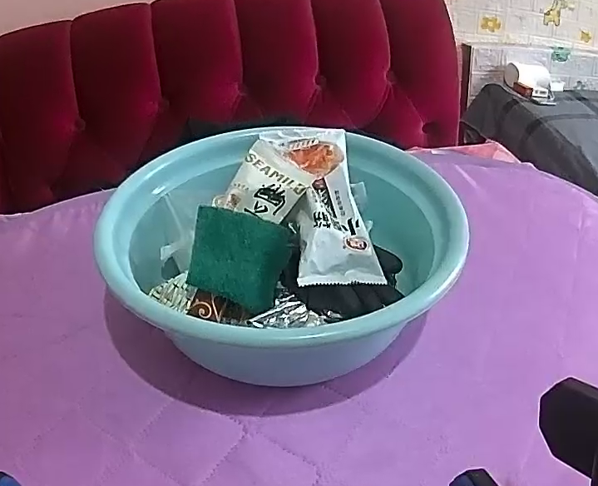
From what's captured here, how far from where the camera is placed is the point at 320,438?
1.034 ft

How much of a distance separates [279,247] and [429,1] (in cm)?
103.5

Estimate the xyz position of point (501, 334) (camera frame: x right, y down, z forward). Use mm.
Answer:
(163, 67, 384)

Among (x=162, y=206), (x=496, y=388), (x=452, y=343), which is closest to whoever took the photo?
(x=496, y=388)

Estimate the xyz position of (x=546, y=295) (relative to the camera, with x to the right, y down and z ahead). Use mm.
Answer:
(221, 38, 417)

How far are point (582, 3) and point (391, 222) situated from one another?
145.0 centimetres

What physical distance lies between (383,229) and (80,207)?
12.72 inches

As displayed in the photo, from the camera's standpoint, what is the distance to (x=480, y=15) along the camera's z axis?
129.8cm

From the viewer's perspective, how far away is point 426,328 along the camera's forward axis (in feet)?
1.29

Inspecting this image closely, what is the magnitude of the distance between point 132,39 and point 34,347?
0.83 m

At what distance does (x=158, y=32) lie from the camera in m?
1.02

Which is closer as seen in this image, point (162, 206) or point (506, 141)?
point (162, 206)

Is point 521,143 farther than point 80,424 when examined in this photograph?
Yes

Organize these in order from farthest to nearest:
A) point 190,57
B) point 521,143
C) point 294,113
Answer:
point 521,143 > point 294,113 > point 190,57

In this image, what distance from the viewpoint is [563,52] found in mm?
1384

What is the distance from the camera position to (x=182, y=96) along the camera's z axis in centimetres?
106.0

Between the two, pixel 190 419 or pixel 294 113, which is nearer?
pixel 190 419

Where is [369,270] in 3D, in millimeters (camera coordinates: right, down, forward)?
(53, 20, 381)

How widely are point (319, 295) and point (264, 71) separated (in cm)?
83.9

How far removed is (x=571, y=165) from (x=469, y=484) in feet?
3.86

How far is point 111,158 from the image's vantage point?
3.500 ft

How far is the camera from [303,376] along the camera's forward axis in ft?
1.06

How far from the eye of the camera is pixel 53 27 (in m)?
0.98
